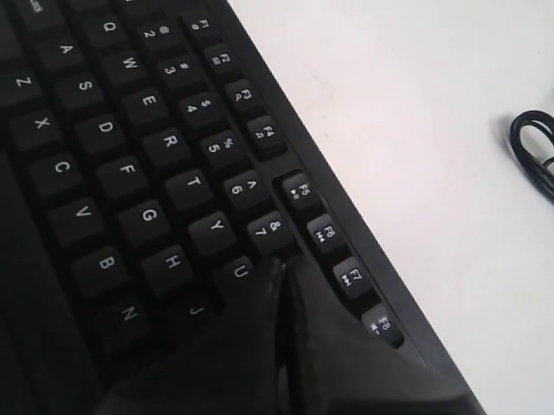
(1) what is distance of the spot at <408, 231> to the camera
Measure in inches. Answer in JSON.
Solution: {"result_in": 7.9}
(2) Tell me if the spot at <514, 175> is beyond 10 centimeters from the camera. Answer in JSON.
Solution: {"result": true}
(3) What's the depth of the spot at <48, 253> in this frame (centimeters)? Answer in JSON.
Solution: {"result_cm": 13.9}
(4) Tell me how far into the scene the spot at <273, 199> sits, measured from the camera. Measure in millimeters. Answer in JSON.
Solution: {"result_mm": 164}
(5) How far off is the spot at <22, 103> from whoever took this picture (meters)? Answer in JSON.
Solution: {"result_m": 0.155}
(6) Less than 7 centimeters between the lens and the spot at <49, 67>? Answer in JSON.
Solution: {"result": false}
